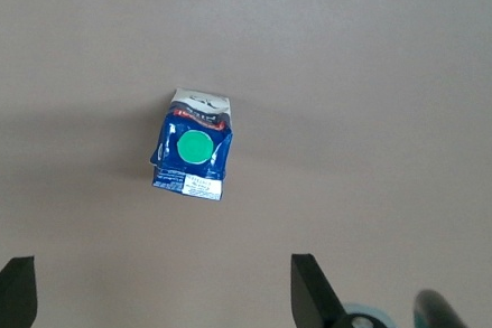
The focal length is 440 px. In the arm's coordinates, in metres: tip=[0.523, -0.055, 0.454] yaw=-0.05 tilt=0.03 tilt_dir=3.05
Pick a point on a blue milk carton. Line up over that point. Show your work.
Blue milk carton: at (191, 153)
Where the gripper would land: (186, 135)
Error right in the picture: about 0.004 m
Error up in the picture: about -0.017 m
Picture right, in the arm's axes = (cos(yaw), sin(yaw)) = (cos(-0.05), sin(-0.05)) = (0.999, -0.050)
Picture up, in the arm's axes = (-sin(yaw), cos(yaw)) = (0.050, 0.999)
Move = error right * picture right + error up * picture up = 0.004 * (0.999, -0.050) + (-0.017) * (0.050, 0.999) = (0.003, -0.017) m
Goal = tip + move = (0.523, -0.055) + (0.003, -0.017) = (0.526, -0.072) m
Length of the move = sqrt(0.003^2 + (-0.017)^2) = 0.017 m
Lined up before the move (within 0.02 m)? 0.017 < 0.02, so yes
